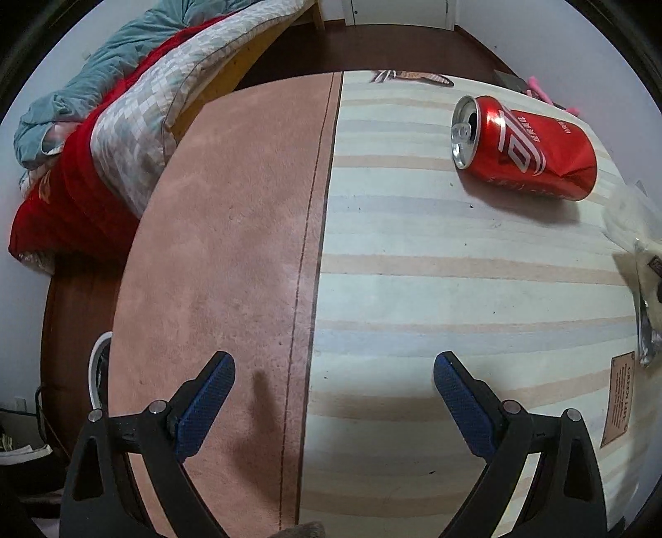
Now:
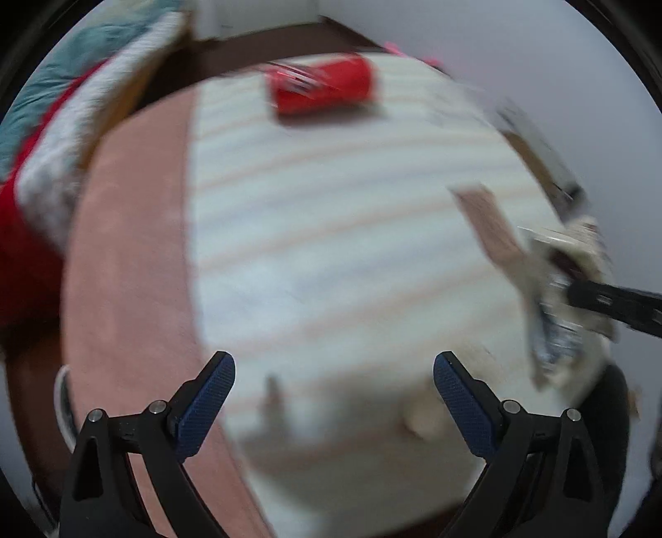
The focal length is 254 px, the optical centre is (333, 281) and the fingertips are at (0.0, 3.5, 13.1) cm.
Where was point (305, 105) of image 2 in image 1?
[512, 179]
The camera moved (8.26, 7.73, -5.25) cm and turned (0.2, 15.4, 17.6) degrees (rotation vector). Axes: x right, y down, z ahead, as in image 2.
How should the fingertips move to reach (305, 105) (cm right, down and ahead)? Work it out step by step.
Match in image 1: (512, 179)
Lens distortion: too large to triangulate
Depth by eye ~ 20.4 cm
Right of the camera ~ -2.8 cm
Down from the camera ~ -17.1 cm
Offset = (right, down, depth) - fingertips = (-2.8, -17.1, 20.4) - (0.0, 3.5, 13.1) = (-2.8, -20.6, 7.3) cm
Would closing now pinch that exact spot? no
